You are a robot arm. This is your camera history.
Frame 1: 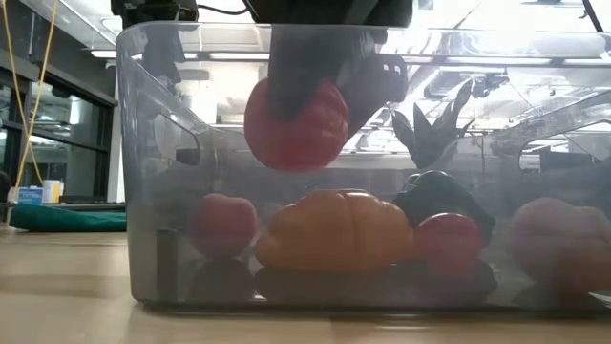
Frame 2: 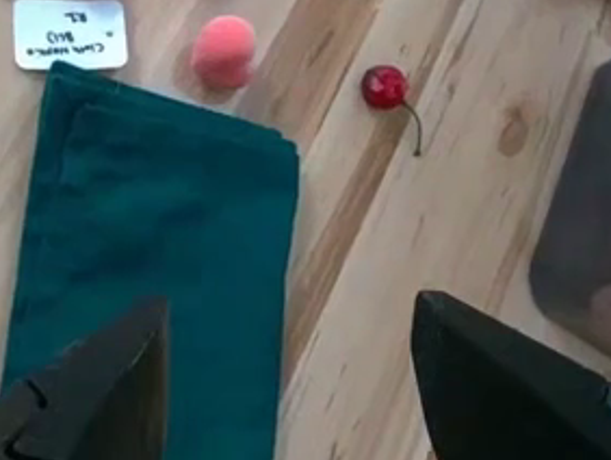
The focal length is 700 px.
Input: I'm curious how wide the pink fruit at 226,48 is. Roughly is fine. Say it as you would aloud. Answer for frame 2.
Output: three centimetres
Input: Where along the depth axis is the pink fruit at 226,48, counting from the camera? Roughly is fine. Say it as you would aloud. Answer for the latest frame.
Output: thirty-three centimetres
